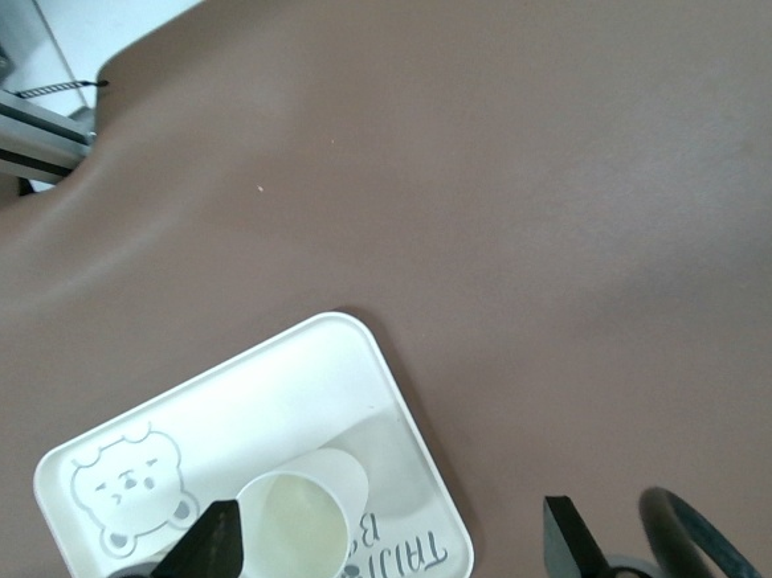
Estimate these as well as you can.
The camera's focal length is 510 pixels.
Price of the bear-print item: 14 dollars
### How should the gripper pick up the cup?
Grip it gently by its sides so that it isn't crushed or knocked over.

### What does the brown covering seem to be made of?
It looks like smooth leather or a leather-like vinyl.

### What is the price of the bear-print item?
14 dollars

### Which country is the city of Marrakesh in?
Morocco

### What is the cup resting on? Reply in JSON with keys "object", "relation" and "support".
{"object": "cup", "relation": "on", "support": "white tray"}

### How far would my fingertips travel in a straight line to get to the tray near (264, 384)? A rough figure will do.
247 millimetres

